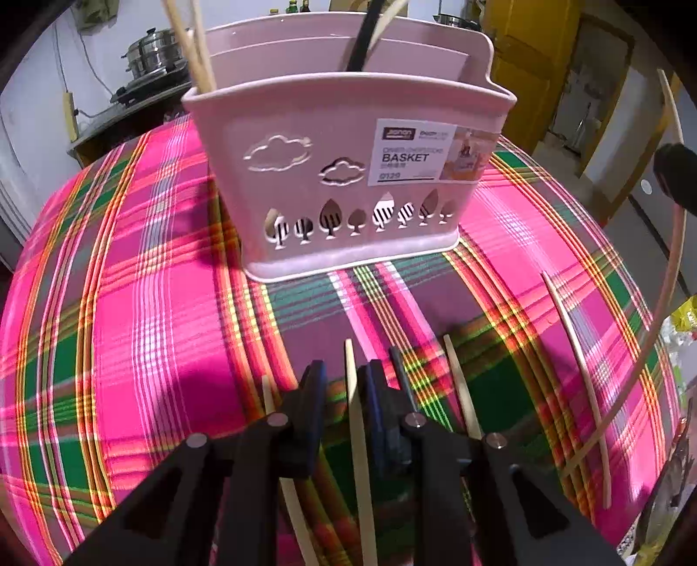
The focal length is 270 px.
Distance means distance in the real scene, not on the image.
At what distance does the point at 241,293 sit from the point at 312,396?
0.275ft

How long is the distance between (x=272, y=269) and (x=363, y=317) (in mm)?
58

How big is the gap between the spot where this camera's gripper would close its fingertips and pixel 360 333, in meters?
0.020

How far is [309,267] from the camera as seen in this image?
15.2cm

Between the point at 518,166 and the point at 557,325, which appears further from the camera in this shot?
the point at 518,166

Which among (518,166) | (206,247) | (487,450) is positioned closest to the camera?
(487,450)

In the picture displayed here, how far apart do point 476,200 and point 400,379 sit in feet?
0.551

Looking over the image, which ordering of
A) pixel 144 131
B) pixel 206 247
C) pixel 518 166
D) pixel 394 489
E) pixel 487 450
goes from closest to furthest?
1. pixel 487 450
2. pixel 394 489
3. pixel 206 247
4. pixel 518 166
5. pixel 144 131

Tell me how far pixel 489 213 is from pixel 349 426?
19.3 cm

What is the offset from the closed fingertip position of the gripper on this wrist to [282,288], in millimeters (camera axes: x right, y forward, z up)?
(-35, 20, 41)

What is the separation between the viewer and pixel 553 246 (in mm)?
180

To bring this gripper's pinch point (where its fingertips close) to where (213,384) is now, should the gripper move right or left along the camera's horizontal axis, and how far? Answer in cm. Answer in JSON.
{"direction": "left", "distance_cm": 6.7}

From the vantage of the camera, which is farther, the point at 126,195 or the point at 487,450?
the point at 126,195

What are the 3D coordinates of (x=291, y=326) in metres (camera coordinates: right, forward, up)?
(-0.028, 0.138, -0.014)

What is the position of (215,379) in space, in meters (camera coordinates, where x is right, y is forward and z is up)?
(-0.066, 0.122, -0.041)

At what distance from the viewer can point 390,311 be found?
0.477ft

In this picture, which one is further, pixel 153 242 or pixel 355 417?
pixel 153 242

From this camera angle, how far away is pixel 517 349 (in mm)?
134

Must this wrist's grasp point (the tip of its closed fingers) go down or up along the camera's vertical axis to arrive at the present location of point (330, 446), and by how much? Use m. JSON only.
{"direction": "down", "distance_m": 0.033}

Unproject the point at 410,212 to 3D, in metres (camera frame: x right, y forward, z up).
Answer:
(0.037, 0.142, 0.049)

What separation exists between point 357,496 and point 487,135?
0.590 feet

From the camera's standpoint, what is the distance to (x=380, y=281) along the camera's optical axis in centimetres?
15.5

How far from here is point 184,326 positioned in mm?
135

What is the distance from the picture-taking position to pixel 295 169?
3.89 inches

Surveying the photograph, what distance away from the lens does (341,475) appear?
4.05 inches

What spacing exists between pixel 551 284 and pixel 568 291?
0.082ft

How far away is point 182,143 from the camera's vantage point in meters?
0.256
